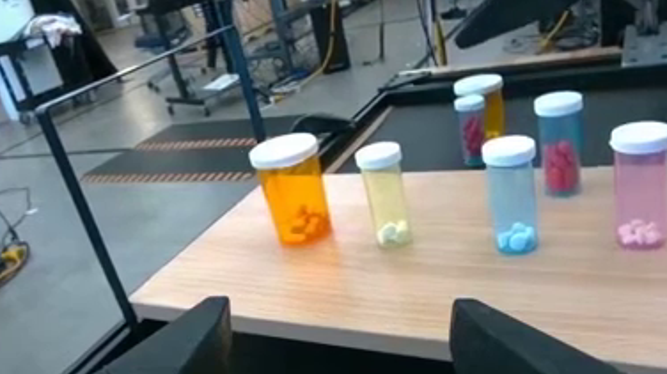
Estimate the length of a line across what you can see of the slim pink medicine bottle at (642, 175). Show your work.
Actual span ~ 6.5 cm
Endpoints: (642, 123), (642, 249)
Span in the image = 249 - 123 = 126 px
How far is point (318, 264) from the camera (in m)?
0.36
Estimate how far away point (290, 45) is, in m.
3.39
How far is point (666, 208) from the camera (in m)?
0.29
